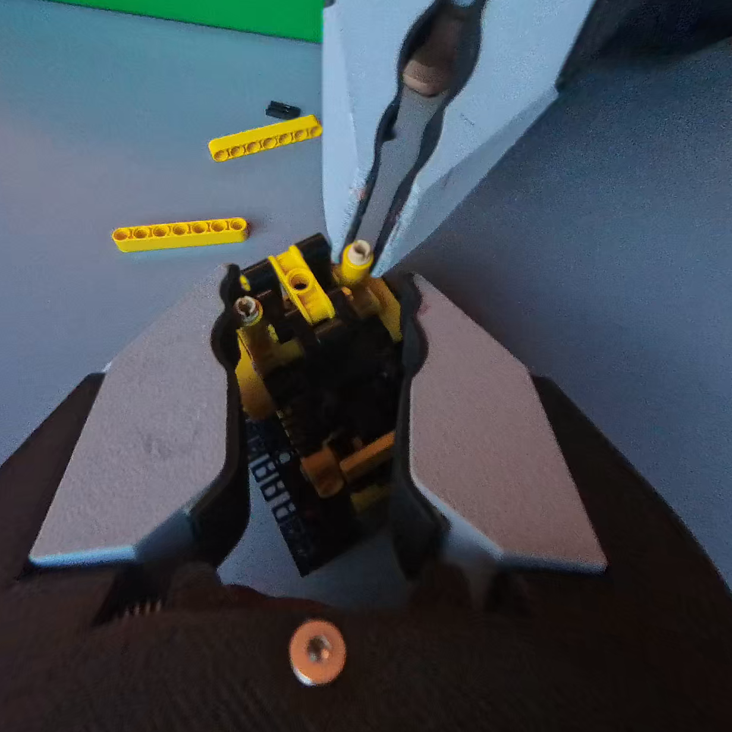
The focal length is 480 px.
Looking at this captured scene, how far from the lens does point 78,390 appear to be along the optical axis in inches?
3.32

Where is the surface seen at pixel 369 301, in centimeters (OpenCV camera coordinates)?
(0.0, -1.9, 13.6)

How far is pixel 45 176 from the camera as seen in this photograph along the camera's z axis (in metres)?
0.202

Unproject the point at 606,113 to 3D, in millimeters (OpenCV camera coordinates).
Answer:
(124, -134, 251)

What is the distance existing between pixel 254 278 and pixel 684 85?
279 mm

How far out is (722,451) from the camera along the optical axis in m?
0.186

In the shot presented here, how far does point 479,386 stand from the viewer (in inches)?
3.65

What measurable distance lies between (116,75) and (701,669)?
308 mm

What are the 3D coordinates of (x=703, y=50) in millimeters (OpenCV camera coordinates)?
(187, -179, 271)

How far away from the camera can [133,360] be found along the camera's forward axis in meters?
0.092

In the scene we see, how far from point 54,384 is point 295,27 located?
8.75 inches

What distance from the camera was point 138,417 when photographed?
81mm

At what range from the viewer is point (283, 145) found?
22.2cm

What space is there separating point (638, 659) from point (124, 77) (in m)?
0.301

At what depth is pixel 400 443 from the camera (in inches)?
3.16

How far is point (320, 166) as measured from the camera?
0.220 meters
